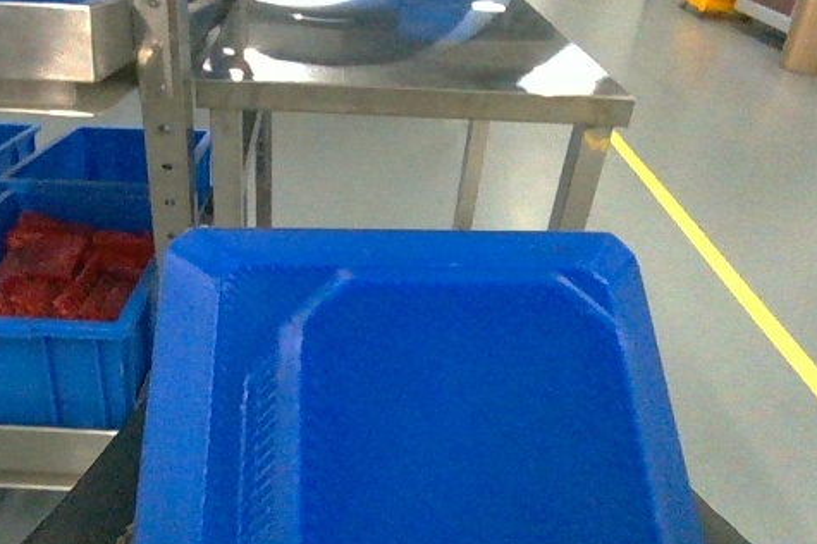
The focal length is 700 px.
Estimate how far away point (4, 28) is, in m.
0.621
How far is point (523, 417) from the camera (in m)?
0.064
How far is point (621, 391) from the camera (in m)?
0.063
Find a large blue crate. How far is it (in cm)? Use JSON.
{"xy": [406, 424], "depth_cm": 6.4}
